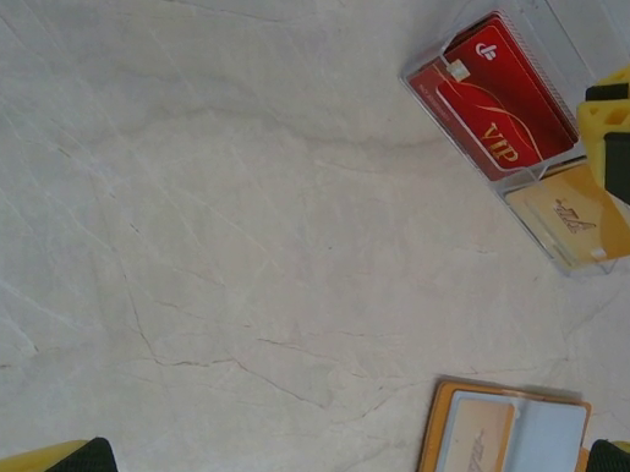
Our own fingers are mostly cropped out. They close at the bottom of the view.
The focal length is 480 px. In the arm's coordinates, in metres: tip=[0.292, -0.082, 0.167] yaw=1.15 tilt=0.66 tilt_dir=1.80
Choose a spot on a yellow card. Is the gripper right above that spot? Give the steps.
Yellow card: at (580, 223)
Spot straight below the gripper: (175, 343)
Error right in the picture ≈ 0.248 m
Error up in the picture ≈ 0.058 m
Picture right, in the arm's axes = (cos(yaw), sin(yaw)) = (cos(1.15), sin(1.15)) = (0.408, 0.913)
Picture up, in the arm's axes = (-sin(yaw), cos(yaw)) = (-0.913, 0.408)
Move = error right × picture right + error up × picture up = 0.248 × (0.408, 0.913) + 0.058 × (-0.913, 0.408) = (0.048, 0.250) m
New position = tip + move = (0.292, -0.082) + (0.048, 0.250) = (0.340, 0.168) m
Length of the move = √(0.048² + 0.250²) = 0.255 m
Lined up (within 0.02 m)? 0.255 ≥ 0.02, so no
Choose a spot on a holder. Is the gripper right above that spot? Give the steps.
Holder: at (500, 461)
Spot straight below the gripper: (175, 343)
Error right in the picture ≈ 0.209 m
Error up in the picture ≈ -0.104 m
Picture right, in the arm's axes = (cos(yaw), sin(yaw)) = (cos(1.15), sin(1.15)) = (0.408, 0.913)
Picture up, in the arm's axes = (-sin(yaw), cos(yaw)) = (-0.913, 0.408)
Move = error right × picture right + error up × picture up = 0.209 × (0.408, 0.913) + (-0.104) × (-0.913, 0.408) = (0.180, 0.148) m
New position = tip + move = (0.292, -0.082) + (0.180, 0.148) = (0.472, 0.066) m
Length of the move = √(0.180² + 0.148²) = 0.233 m
Lined up (within 0.02 m)? 0.233 ≥ 0.02, so no
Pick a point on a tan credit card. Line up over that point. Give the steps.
Tan credit card: at (474, 465)
Spot straight below the gripper: (175, 343)
Error right in the picture ≈ 0.184 m
Error up in the picture ≈ -0.100 m
Picture right, in the arm's axes = (cos(yaw), sin(yaw)) = (cos(1.15), sin(1.15)) = (0.408, 0.913)
Picture up, in the arm's axes = (-sin(yaw), cos(yaw)) = (-0.913, 0.408)
Move = error right × picture right + error up × picture up = 0.184 × (0.408, 0.913) + (-0.100) × (-0.913, 0.408) = (0.166, 0.127) m
New position = tip + move = (0.292, -0.082) + (0.166, 0.127) = (0.458, 0.045) m
Length of the move = √(0.166² + 0.127²) = 0.209 m
Lined up already (within 0.02 m)? 0.209 ≥ 0.02, so no
